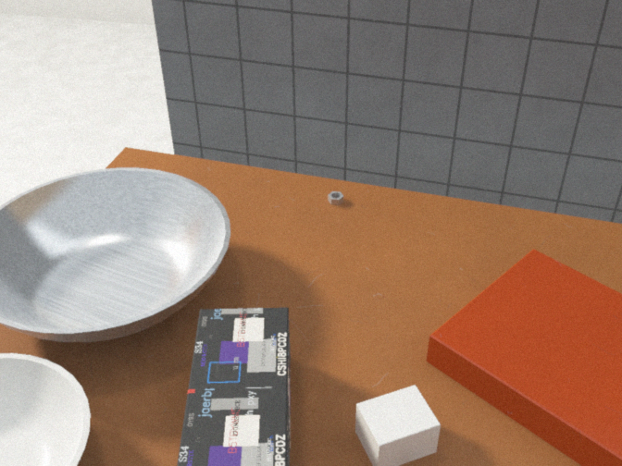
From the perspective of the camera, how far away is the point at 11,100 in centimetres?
259.7

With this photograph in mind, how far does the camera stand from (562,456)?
344mm

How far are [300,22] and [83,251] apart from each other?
250 mm

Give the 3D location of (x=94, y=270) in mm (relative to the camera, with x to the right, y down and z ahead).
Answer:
(-134, 23, 449)

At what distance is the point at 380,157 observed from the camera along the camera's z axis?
62.6 centimetres

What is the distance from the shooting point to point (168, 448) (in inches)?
13.80

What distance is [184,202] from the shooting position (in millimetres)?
466

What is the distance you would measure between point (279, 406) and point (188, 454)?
45 millimetres

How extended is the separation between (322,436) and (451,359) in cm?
7.9

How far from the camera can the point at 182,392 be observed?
378 mm

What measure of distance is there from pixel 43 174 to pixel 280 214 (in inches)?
74.73

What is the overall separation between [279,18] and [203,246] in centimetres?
22.6

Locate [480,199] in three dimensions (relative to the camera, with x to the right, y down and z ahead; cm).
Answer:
(14.8, -2.9, 62.3)

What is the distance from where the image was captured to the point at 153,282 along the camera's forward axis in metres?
0.440

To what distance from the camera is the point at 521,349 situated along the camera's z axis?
37.0 cm

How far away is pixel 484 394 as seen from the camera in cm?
36.7

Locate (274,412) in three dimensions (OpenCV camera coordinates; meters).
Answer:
(-0.016, 0.080, 0.320)

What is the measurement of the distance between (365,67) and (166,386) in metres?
0.316
